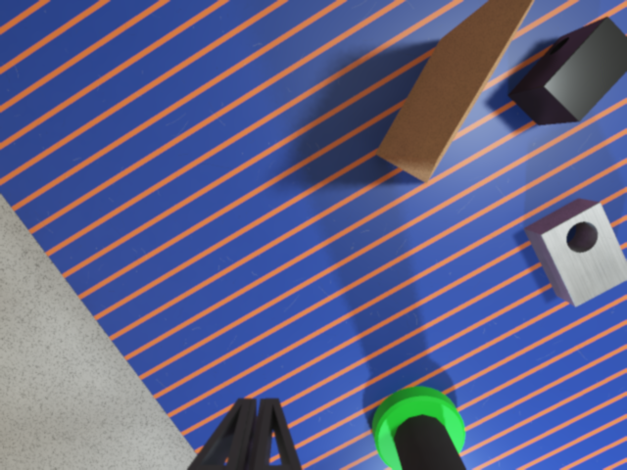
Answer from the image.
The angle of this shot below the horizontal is 78 deg.
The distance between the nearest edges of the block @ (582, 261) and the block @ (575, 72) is 7.8 cm.
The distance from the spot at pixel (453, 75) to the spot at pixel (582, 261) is 22.6 cm.
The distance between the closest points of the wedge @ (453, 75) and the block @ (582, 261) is 10.1 cm.
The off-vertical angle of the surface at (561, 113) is 0 deg.
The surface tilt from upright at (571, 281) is 89 deg.
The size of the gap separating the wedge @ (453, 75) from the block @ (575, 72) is 2.1 cm.
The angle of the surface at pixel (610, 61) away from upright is 90 deg.
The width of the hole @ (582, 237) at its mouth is 2.8 cm.
